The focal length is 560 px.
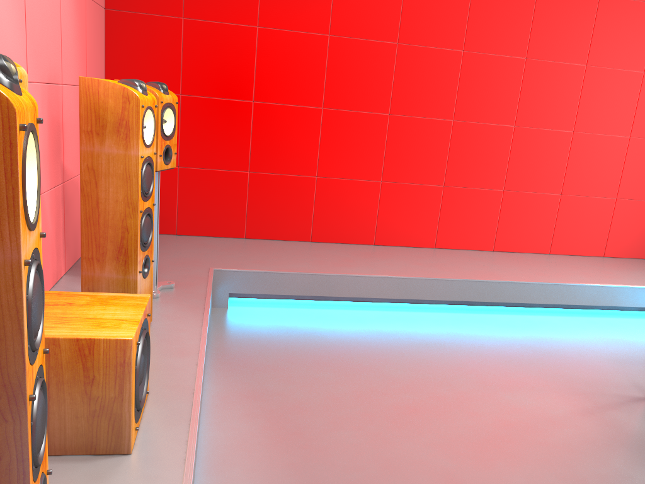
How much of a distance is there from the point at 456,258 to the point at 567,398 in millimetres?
1614

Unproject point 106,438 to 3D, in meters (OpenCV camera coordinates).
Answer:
(-0.61, 0.55, 1.58)

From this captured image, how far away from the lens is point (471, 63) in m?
4.13

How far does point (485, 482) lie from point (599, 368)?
1.44 meters

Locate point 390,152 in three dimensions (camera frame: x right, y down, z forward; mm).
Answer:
(509, -670, 4198)

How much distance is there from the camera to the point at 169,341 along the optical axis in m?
2.35

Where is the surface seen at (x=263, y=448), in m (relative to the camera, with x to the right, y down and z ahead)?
(-0.22, 0.78, 2.10)

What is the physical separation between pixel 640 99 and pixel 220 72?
326 centimetres

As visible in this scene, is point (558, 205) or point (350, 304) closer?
point (350, 304)

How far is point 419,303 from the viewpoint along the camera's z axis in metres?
3.88

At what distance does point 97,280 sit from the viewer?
2.26 metres

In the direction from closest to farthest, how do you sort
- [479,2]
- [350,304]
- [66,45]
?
[66,45] → [350,304] → [479,2]

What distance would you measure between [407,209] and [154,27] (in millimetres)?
2224

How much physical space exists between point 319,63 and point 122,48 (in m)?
1.33

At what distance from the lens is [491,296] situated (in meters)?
3.73

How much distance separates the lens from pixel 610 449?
7.59ft

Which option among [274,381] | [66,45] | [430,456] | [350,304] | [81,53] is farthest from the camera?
[350,304]

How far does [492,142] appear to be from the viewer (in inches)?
169

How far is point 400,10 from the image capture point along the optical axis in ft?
13.0

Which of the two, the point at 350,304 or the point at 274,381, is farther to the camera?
the point at 350,304

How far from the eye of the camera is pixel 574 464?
7.18ft

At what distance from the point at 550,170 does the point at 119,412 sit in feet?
12.7

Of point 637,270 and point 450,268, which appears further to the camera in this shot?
point 637,270
